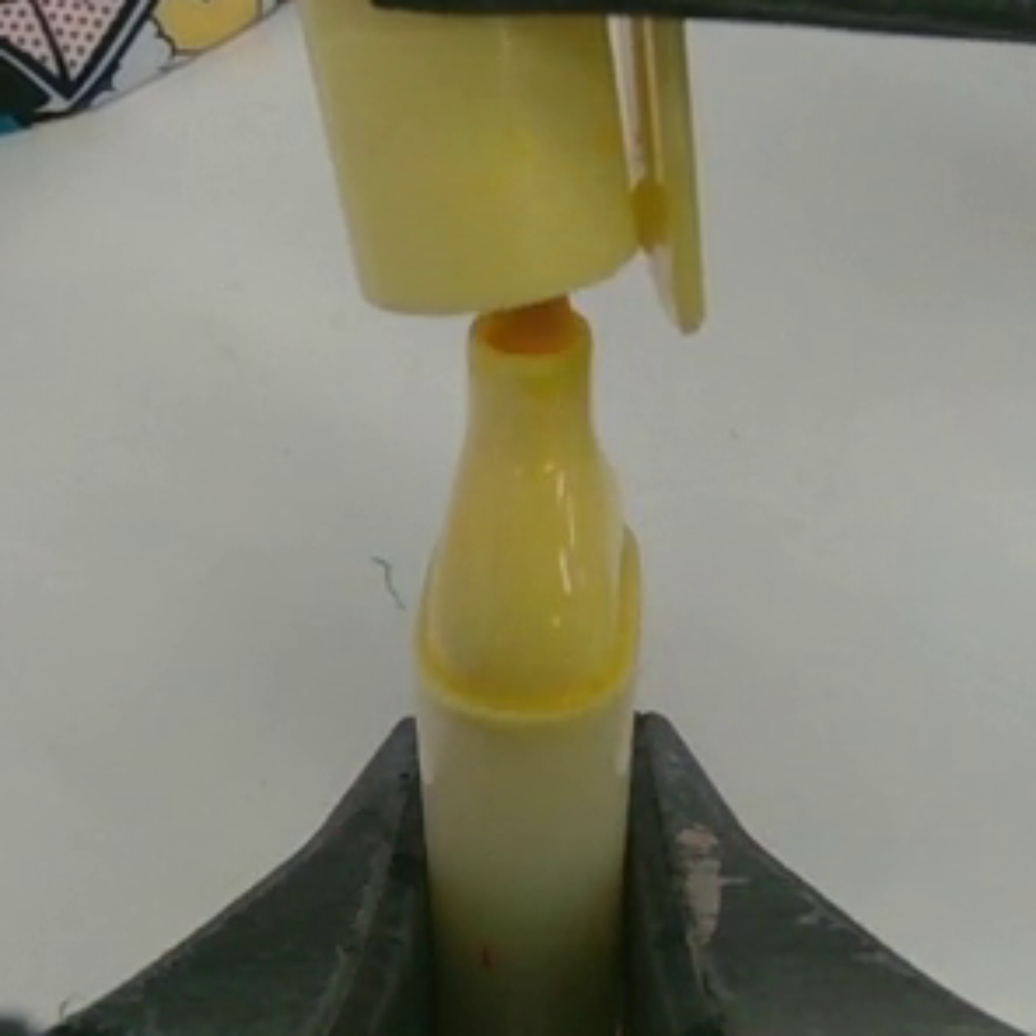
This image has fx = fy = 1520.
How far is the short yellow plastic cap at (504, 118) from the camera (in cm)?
7.3
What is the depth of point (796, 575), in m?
0.41
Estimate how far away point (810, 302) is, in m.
0.45
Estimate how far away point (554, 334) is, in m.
0.09
